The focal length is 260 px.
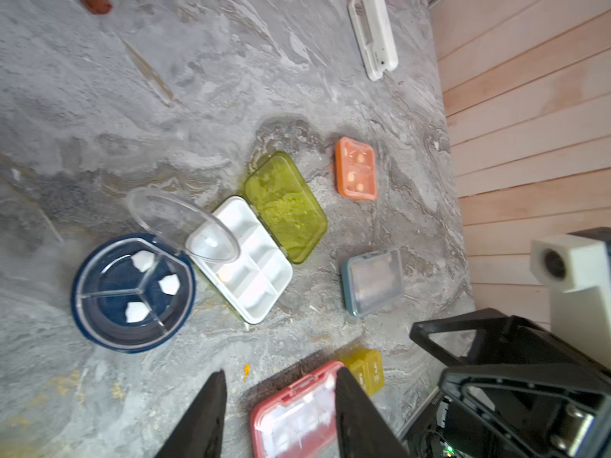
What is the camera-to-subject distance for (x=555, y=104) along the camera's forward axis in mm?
547

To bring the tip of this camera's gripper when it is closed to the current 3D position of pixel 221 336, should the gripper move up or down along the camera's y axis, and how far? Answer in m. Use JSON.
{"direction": "down", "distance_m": 0.034}

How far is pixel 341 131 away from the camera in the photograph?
1.140 ft

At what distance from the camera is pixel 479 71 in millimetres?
612

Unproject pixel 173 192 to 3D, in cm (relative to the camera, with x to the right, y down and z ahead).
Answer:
(-10.7, -2.7, 19.7)

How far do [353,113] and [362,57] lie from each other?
9.2 cm

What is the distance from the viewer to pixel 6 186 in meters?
0.13

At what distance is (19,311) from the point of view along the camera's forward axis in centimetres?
13.1

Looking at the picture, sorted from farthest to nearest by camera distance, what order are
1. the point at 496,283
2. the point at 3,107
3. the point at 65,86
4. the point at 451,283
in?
the point at 496,283 > the point at 451,283 > the point at 65,86 > the point at 3,107

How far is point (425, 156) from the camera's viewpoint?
0.51 m

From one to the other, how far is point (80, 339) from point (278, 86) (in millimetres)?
275

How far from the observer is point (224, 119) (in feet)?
0.77

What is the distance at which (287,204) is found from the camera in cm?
27.2

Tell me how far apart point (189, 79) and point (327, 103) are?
176 mm

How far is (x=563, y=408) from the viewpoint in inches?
6.46

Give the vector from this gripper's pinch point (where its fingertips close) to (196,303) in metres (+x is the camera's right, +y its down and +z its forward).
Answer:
(-0.080, 0.005, 0.108)

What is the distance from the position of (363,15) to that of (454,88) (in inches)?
14.90

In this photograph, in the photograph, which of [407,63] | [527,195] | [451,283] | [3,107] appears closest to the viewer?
[3,107]

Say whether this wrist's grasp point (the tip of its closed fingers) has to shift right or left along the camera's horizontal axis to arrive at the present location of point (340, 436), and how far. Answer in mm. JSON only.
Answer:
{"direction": "right", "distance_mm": 21}

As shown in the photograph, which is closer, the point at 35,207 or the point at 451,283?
the point at 35,207

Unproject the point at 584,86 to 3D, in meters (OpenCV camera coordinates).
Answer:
(0.496, -0.240, 0.520)

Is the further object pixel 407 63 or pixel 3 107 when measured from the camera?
pixel 407 63

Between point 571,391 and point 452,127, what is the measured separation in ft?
2.04

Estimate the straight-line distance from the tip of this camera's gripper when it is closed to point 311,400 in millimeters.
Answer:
184

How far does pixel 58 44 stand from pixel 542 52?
2.472ft

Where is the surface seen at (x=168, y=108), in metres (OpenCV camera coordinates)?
(-0.112, -0.092, 0.201)

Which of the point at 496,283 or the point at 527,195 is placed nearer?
the point at 527,195
